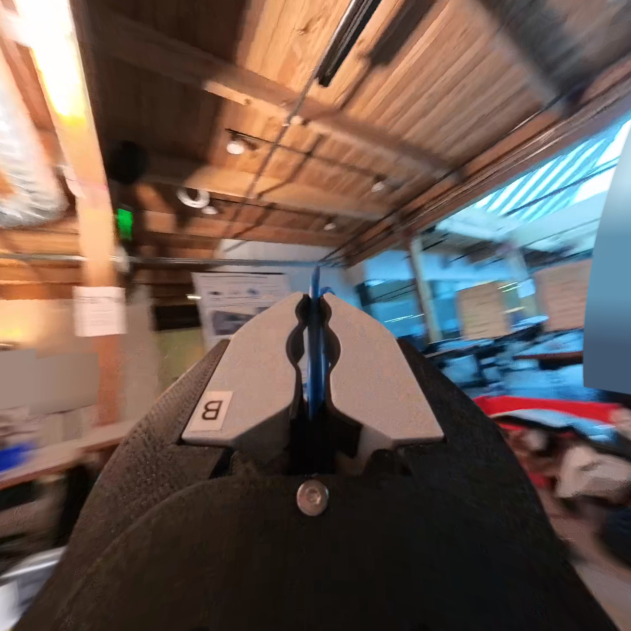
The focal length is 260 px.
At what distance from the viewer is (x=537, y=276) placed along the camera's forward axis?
137.8 cm

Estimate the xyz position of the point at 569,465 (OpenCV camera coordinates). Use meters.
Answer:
(0.288, 0.171, 0.301)

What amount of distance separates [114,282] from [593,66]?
17.684 feet

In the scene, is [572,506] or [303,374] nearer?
[572,506]

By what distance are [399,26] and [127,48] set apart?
2.045m

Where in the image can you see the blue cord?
(315, 362)

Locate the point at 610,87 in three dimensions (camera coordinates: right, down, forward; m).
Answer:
(3.219, -2.487, 2.889)

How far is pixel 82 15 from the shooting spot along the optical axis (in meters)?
1.480

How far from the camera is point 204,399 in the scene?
0.073 m

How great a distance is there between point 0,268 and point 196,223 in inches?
138.14

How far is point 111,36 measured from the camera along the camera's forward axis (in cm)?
172.1

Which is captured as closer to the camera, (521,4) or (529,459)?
(529,459)

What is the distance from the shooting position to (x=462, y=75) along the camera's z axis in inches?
104.69

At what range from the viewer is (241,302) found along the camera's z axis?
0.751 meters

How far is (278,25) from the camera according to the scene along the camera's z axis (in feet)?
6.547

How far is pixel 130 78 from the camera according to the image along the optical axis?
2168 mm

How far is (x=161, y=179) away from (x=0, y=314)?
15.146ft

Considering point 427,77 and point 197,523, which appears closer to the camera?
point 197,523
